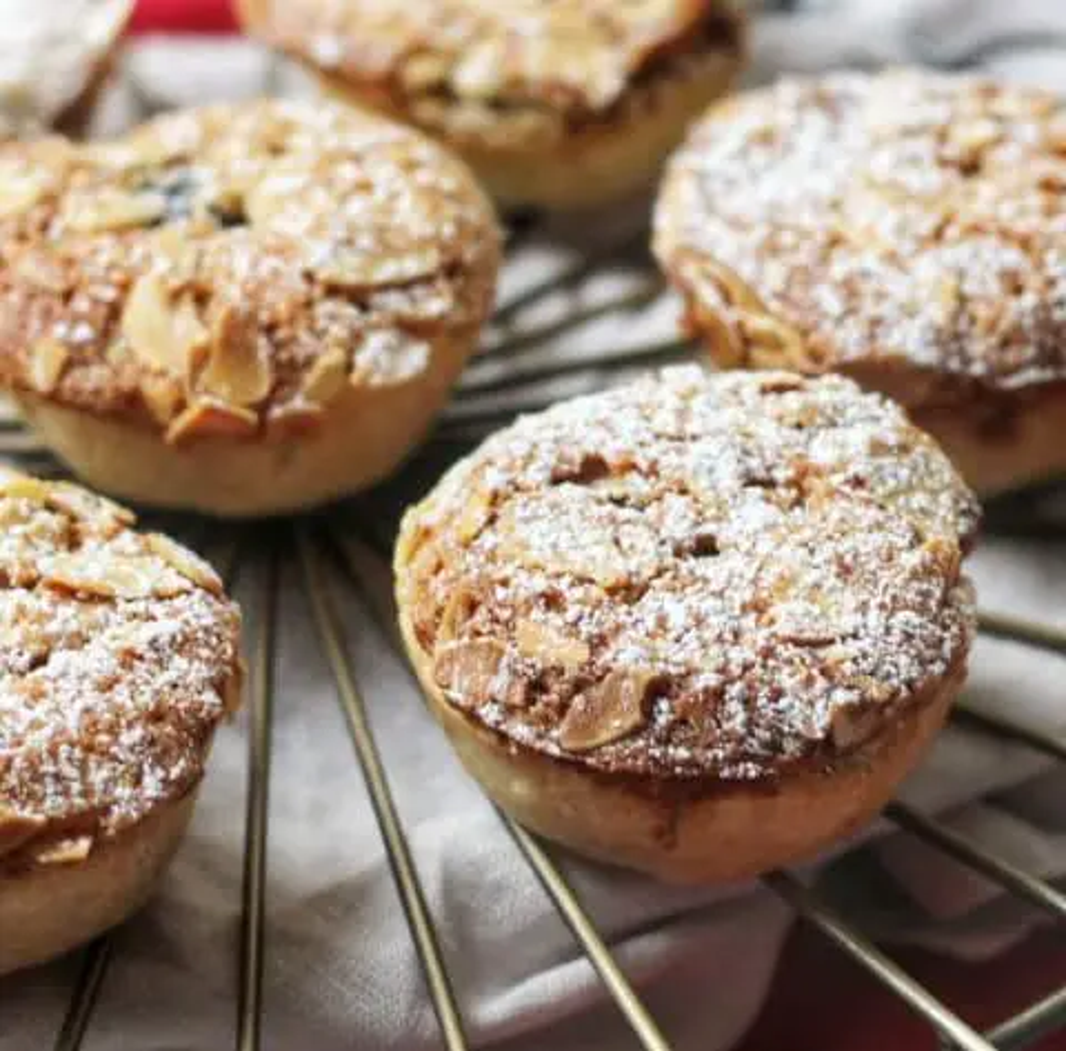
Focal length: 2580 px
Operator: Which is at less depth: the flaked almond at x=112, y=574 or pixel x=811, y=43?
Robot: The flaked almond at x=112, y=574.
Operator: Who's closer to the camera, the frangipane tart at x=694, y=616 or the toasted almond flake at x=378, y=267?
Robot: The frangipane tart.
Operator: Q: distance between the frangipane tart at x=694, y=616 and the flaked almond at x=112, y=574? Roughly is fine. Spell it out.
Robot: Seven centimetres.
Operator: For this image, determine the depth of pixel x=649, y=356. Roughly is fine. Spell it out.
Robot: Forty-two centimetres.
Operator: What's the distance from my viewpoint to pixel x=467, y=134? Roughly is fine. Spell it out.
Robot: Forty-four centimetres.
